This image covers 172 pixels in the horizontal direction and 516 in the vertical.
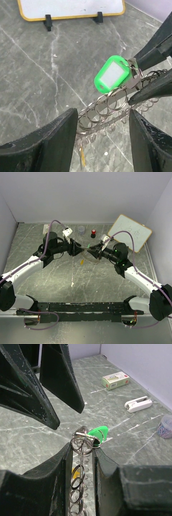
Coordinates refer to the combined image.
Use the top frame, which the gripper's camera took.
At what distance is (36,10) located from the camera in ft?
1.649

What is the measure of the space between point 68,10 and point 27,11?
0.105m

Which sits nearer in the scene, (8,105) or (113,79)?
(113,79)

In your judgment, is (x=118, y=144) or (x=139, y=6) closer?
(x=118, y=144)

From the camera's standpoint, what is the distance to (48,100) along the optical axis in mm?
420

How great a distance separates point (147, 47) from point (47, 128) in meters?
0.110

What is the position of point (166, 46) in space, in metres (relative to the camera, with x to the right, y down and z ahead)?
(0.075, -0.037, 0.169)

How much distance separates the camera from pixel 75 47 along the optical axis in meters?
0.509

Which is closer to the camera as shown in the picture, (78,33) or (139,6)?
(78,33)

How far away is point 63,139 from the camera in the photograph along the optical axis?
0.107m

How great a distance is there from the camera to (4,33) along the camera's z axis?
501 millimetres

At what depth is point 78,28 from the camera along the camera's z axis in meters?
0.548

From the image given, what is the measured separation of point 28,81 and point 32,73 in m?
0.022

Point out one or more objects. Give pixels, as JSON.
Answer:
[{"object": "keyring", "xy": [106, 111]}]

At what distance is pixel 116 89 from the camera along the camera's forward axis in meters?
0.162

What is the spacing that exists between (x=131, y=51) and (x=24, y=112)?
32.4cm

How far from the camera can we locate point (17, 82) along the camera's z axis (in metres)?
0.435

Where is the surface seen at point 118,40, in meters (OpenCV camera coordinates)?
(0.095, -0.134, 0.548)
